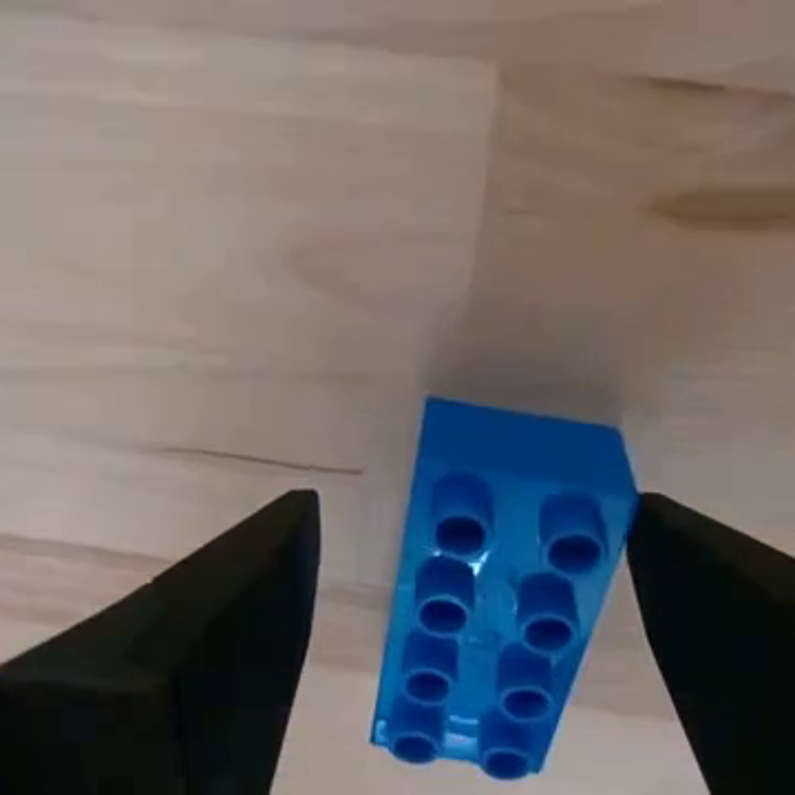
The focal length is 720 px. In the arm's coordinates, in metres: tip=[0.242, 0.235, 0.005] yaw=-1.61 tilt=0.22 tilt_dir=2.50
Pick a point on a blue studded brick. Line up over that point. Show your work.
Blue studded brick: at (506, 586)
Where the gripper would land: (481, 512)
Gap right in the image ≈ 0.004 m
Gap up in the image ≈ -0.007 m
Image right, in the arm's axes = (cos(yaw), sin(yaw)) = (cos(-1.61), sin(-1.61)) = (-0.039, -0.999)
Image up, in the arm's axes = (-sin(yaw), cos(yaw)) = (0.999, -0.039)
Move = gap right × image right + gap up × image up = 0.004 × (-0.039, -0.999) + (-0.007) × (0.999, -0.039) = (-0.007, -0.004) m
Goal = tip + move = (0.242, 0.235) + (-0.007, -0.004) = (0.235, 0.231) m
Length of the move = √((-0.007)² + (-0.004)²) = 0.008 m
Lined up before the move (within 0.02 m)? 0.008 < 0.02, so yes
